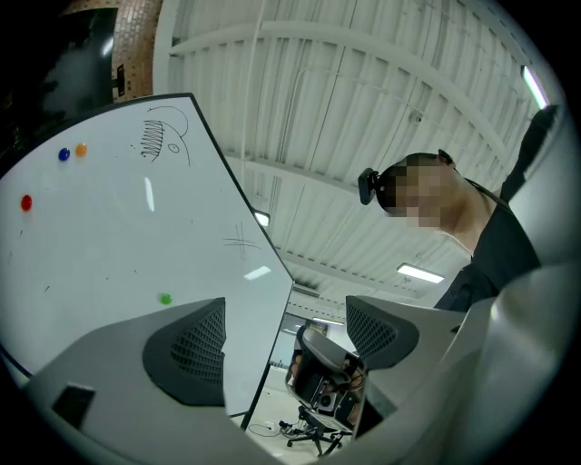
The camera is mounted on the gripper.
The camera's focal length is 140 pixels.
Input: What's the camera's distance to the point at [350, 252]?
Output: 2.31 m, roughly.
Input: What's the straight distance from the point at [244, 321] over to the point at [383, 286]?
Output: 3.38 m
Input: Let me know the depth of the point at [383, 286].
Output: Maybe 2.73 m.
